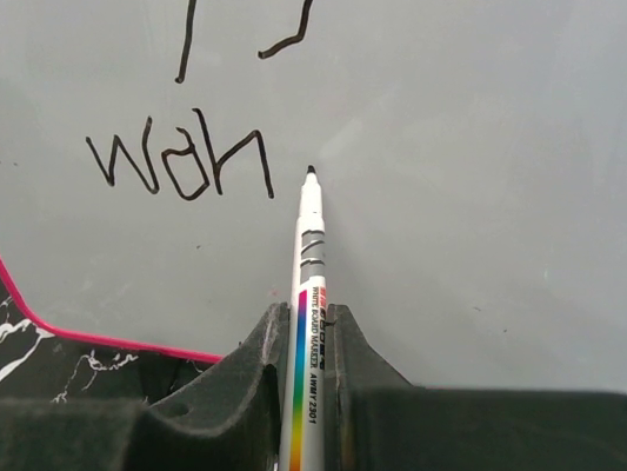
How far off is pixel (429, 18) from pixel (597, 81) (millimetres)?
56 millimetres
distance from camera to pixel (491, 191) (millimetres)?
189 millimetres
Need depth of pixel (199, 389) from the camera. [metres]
0.084 metres
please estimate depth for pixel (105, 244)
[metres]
0.262 metres
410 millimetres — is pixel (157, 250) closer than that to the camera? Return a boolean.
True
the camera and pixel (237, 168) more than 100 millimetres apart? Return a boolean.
True
